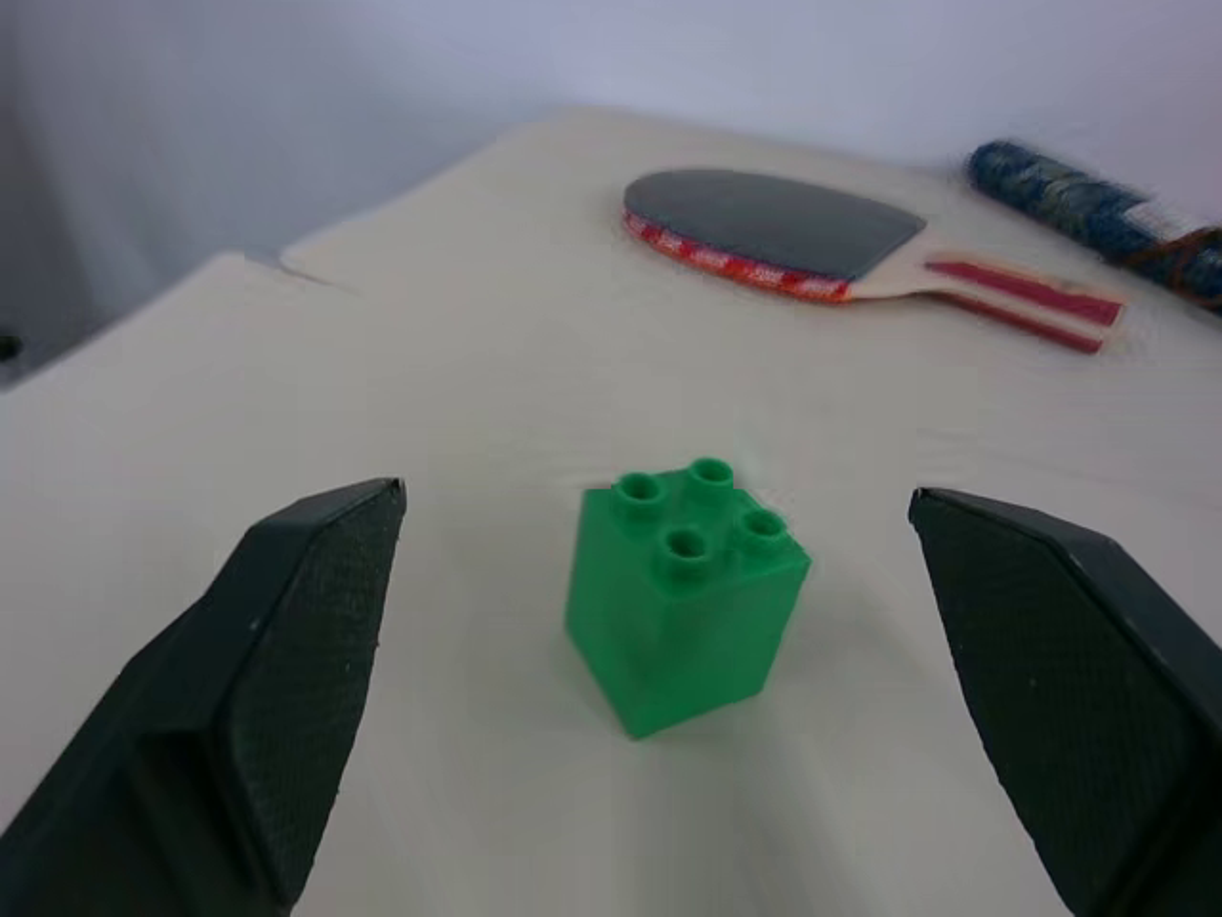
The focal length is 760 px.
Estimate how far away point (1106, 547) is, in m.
0.075
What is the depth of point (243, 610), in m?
0.064
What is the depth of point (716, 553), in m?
0.127
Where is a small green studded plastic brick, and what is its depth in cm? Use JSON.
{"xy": [680, 598], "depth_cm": 12.1}
